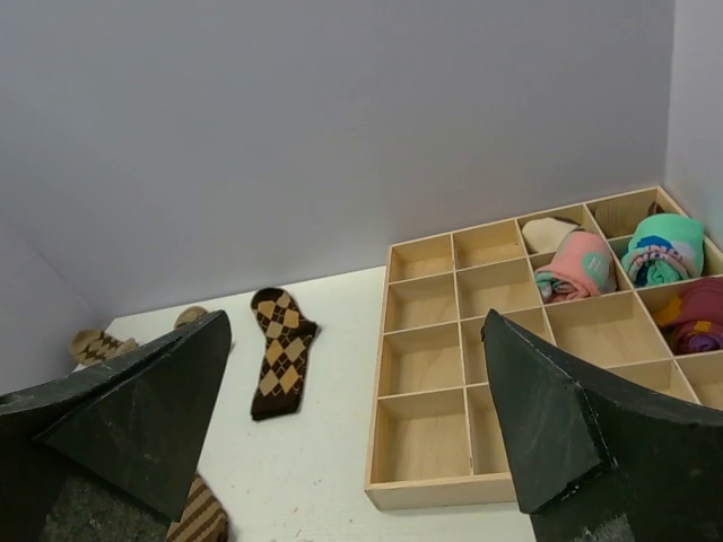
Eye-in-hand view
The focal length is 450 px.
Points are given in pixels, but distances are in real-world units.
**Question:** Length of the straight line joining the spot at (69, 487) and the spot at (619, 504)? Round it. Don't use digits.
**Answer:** Nine centimetres.

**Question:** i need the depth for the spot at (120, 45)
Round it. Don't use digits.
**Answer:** Sixty-five centimetres.

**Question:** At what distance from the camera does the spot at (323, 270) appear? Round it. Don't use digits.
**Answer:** Eighty-seven centimetres.

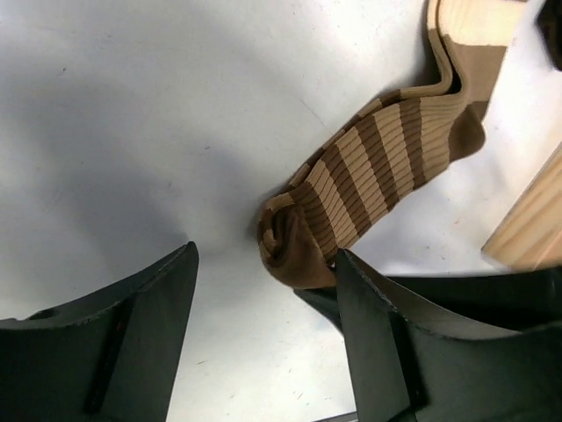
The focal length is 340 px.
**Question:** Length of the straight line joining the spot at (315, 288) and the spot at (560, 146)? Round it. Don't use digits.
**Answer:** Thirty-three centimetres.

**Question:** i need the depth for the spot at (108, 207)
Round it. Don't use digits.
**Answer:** Thirteen centimetres.

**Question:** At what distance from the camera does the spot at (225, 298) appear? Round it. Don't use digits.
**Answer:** Nineteen centimetres.

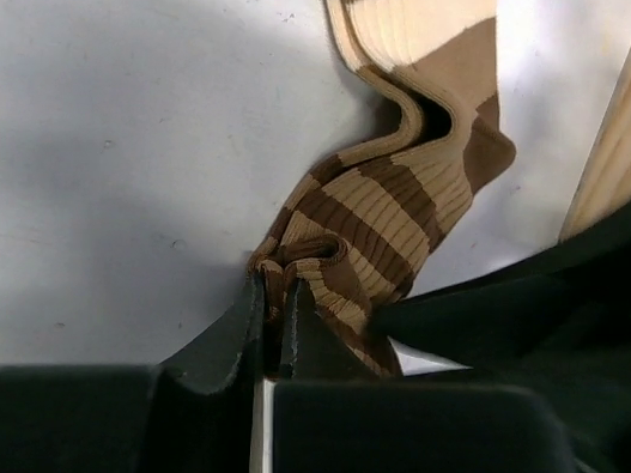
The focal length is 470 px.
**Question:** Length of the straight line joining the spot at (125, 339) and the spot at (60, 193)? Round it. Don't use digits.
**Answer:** Five centimetres.

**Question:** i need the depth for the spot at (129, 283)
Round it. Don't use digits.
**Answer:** Thirteen centimetres.

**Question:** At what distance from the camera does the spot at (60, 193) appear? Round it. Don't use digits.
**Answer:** Eleven centimetres.

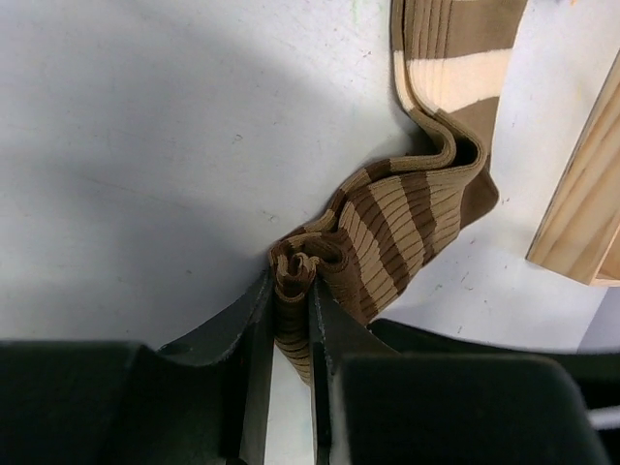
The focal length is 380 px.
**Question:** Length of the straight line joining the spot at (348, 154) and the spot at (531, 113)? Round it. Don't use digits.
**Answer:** Fifteen centimetres.

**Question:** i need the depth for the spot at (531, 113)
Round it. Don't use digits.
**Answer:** Twenty-four centimetres.

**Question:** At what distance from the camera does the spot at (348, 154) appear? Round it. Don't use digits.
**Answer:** Sixteen centimetres.

